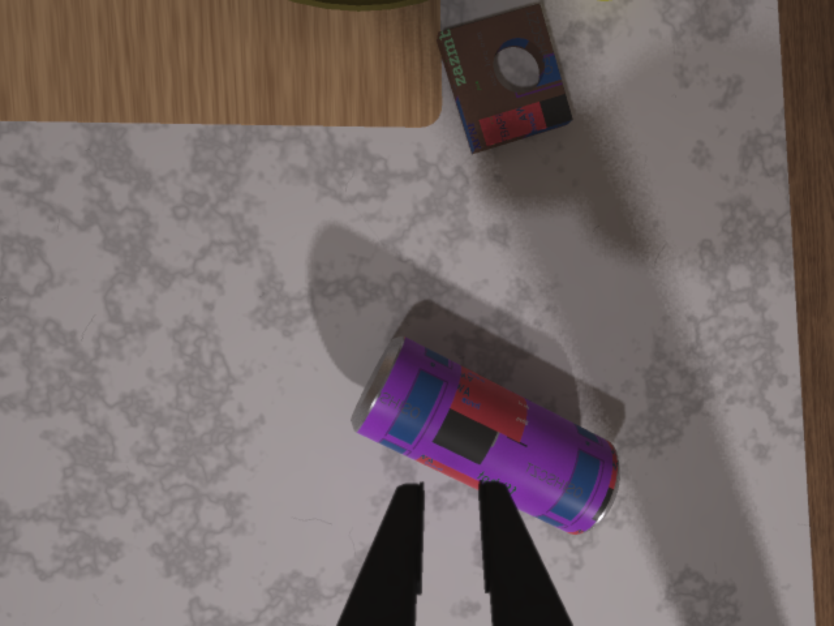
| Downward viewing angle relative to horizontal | 85 deg |
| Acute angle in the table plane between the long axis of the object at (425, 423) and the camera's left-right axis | 28 deg |
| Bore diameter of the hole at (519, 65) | 0.028 m |
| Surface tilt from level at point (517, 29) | 0 deg |
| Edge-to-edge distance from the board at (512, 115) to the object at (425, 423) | 0.105 m |
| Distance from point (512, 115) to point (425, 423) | 0.165 m |
